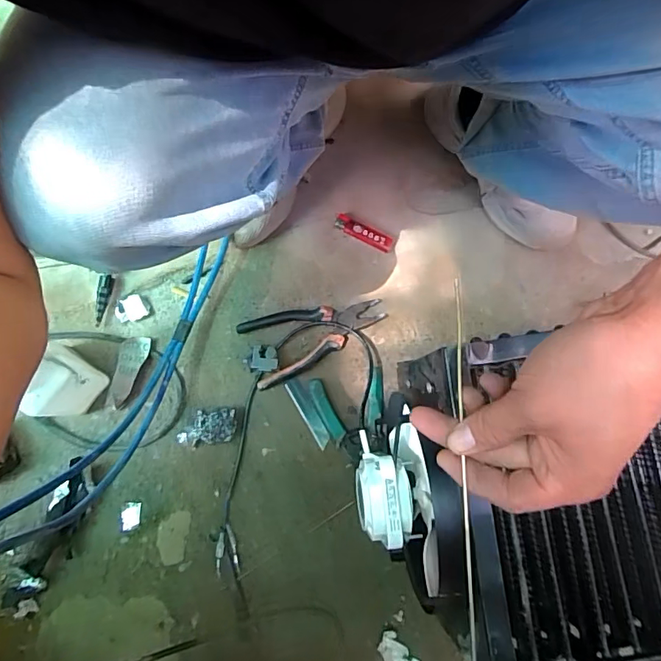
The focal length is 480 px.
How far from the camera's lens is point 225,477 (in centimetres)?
60.6

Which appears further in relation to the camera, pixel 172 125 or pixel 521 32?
pixel 521 32

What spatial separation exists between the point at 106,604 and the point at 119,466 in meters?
0.190

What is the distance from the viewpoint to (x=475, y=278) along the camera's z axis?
2.181ft

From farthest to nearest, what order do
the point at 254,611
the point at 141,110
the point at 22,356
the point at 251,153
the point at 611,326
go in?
the point at 254,611 > the point at 251,153 > the point at 22,356 > the point at 141,110 > the point at 611,326

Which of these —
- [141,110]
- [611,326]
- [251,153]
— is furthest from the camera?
[251,153]

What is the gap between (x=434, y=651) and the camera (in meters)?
0.584

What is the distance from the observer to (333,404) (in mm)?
621

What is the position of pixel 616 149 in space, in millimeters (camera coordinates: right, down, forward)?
(216, -137, 353)

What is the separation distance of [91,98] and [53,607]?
0.585 meters

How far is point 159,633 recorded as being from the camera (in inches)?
22.50

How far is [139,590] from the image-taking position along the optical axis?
58.1 centimetres

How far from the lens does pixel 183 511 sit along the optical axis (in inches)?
23.57

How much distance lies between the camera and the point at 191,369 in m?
0.629

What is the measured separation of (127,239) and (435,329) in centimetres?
46.3

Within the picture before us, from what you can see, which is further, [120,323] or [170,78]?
[120,323]

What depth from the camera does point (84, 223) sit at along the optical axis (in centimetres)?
24.6

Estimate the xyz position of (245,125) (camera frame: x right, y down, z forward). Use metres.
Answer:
(-0.056, -0.135, 0.305)

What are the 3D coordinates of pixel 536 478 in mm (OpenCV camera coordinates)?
(113, 80, 267)

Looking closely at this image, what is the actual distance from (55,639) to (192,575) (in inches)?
6.39

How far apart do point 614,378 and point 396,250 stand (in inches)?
18.22

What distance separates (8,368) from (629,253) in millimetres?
740

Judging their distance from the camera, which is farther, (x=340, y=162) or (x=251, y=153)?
(x=340, y=162)
